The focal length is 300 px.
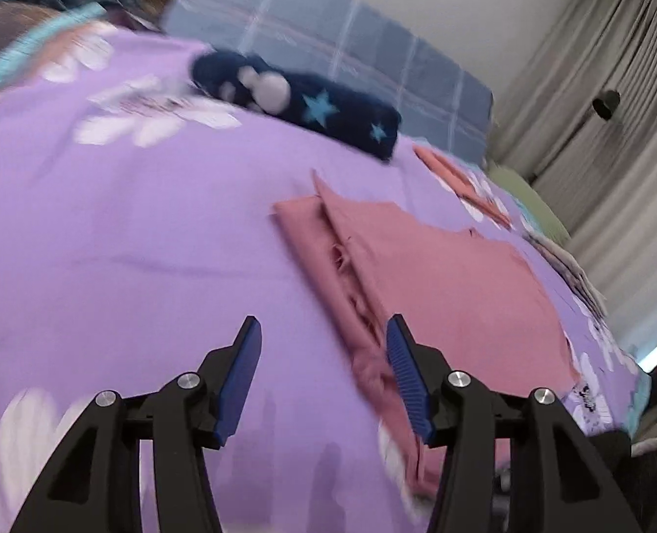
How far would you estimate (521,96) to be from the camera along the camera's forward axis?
52.64 inches

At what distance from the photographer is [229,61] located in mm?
377

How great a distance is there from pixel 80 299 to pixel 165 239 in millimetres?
70

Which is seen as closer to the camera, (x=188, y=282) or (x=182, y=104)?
(x=188, y=282)

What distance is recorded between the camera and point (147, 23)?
0.372m

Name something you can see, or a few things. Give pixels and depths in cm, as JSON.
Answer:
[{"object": "purple bedspread", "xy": [85, 232], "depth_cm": 14.5}, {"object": "pink garment", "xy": [452, 281], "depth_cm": 30.5}, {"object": "blue checked pillow", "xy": [340, 46], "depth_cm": 84.2}]

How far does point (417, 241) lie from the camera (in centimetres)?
32.5

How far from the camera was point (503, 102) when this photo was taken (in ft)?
4.750

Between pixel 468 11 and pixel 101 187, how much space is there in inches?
67.90

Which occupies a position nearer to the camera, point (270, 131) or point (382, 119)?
point (270, 131)

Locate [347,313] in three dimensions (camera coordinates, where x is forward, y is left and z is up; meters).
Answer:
(0.191, -0.012, -0.030)

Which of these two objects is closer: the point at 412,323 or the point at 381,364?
the point at 381,364

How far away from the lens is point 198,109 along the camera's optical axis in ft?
1.105

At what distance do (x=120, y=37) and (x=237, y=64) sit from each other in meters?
0.258

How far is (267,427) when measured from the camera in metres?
0.129

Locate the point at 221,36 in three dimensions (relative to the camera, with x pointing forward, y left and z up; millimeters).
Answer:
(639, 312, 660)

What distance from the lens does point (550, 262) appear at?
25.44 inches

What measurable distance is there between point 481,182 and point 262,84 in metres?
0.822
